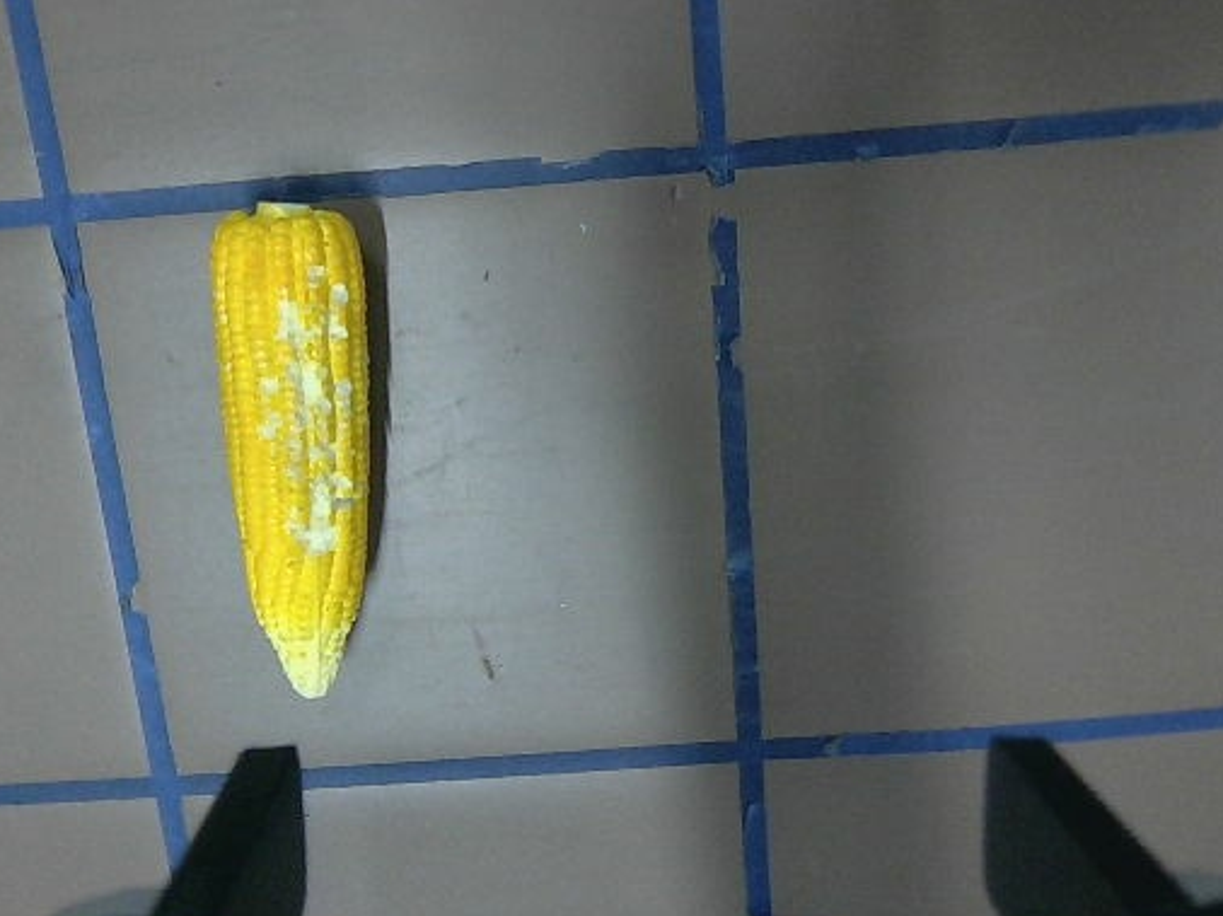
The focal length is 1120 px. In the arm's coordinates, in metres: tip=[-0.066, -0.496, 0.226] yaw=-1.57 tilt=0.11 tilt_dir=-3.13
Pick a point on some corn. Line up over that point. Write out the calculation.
Corn: pixel (291, 339)
Where the gripper would land: (584, 364)
Error right in the picture ≈ -0.098 m
Error up in the picture ≈ 0.020 m
Picture right, in the arm's axes = (cos(yaw), sin(yaw)) = (cos(-1.57), sin(-1.57)) = (0.001, -1.000)
Picture up, in the arm's axes = (-sin(yaw), cos(yaw)) = (1.000, 0.001)
Move = error right × picture right + error up × picture up = -0.098 × (0.001, -1.000) + 0.020 × (1.000, 0.001) = (0.020, 0.098) m
New position = tip + move = (-0.066, -0.496) + (0.020, 0.098) = (-0.046, -0.398) m
Length of the move = √(0.020² + 0.098²) = 0.100 m
Lined up before the move (within 0.02 m)? 0.100 ≥ 0.02, so no
